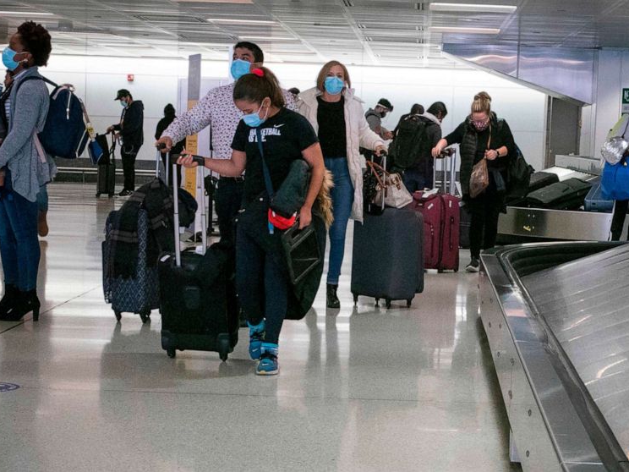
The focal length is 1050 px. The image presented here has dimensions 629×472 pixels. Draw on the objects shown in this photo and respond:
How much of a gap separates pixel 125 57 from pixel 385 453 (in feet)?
78.6

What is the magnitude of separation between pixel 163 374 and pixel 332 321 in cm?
186

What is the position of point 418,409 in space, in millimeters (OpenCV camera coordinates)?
(440, 732, 4397)

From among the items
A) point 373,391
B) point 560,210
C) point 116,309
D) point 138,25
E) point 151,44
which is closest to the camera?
point 373,391

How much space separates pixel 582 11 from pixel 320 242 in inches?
376

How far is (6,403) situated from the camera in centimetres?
432

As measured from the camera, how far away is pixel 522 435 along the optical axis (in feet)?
9.89

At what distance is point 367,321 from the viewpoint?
6705 millimetres

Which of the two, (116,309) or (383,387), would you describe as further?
(116,309)

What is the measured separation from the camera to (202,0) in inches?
586

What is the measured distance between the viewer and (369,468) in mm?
3543

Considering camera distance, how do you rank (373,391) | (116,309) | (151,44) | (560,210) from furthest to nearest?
1. (151,44)
2. (560,210)
3. (116,309)
4. (373,391)

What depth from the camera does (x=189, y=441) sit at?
3831 millimetres

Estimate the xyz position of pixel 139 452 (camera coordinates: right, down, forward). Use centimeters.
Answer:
(-61, 76, 367)

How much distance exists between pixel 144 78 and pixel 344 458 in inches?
939

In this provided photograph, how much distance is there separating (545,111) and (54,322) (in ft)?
63.9

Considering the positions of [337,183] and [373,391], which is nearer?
[373,391]

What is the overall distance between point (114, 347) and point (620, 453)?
3801mm

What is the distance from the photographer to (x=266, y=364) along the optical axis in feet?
16.3

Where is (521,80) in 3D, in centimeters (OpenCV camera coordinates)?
(388, -291, 1953)

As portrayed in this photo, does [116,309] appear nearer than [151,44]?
Yes

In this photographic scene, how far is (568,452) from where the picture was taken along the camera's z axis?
7.22 ft

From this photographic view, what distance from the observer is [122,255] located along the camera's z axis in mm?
6010
